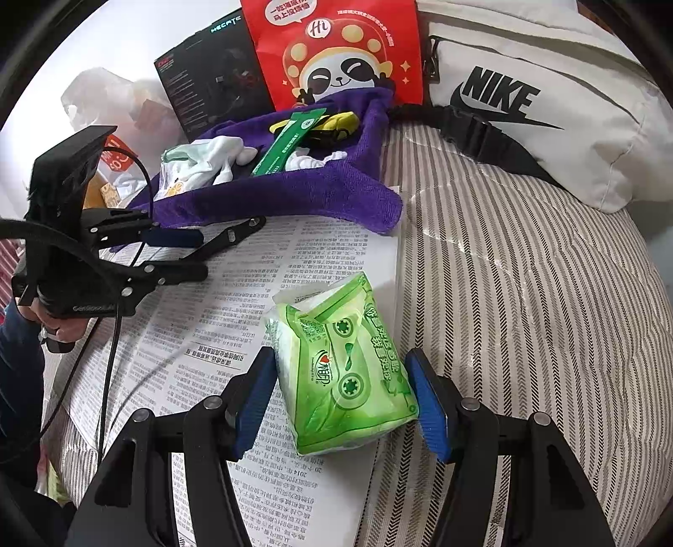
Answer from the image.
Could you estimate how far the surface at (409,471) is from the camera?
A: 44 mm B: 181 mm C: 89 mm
C
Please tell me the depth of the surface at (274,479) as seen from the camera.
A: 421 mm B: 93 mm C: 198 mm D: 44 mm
B
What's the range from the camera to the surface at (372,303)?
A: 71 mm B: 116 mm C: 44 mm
B
